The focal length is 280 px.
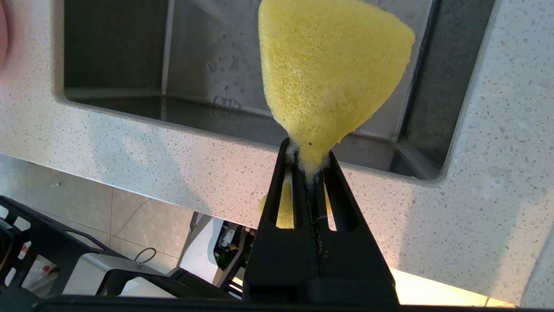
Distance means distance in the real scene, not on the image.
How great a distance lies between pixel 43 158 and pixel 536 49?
2.004 ft

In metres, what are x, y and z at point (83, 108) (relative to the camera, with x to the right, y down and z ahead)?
(-0.268, -0.070, 0.385)

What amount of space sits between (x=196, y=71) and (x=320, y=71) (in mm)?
511

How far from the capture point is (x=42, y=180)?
168.9cm

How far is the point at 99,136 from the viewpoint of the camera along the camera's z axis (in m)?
0.382

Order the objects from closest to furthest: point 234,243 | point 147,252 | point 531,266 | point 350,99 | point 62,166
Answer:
point 350,99
point 531,266
point 62,166
point 234,243
point 147,252

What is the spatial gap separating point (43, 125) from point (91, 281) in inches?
9.71

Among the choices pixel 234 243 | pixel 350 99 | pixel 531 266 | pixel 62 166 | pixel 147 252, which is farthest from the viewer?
pixel 147 252

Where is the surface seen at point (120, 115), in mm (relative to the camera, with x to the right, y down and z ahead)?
(-207, -56, 369)

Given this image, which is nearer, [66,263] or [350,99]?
[350,99]

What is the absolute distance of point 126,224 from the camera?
1.565 m

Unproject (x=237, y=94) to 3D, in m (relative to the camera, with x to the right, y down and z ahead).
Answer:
(-0.075, -0.123, 0.537)

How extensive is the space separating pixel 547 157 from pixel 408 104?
0.722 feet

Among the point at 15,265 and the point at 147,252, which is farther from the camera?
the point at 147,252

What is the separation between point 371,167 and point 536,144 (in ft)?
0.483

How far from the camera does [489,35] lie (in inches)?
9.80

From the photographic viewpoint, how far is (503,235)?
27.6 centimetres

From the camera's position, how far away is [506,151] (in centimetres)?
26.1

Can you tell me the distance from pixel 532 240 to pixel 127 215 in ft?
5.576

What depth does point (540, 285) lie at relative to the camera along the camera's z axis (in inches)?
10.48

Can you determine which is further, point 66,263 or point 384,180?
point 66,263

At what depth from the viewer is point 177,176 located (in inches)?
14.12

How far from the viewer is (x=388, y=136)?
1.571 ft
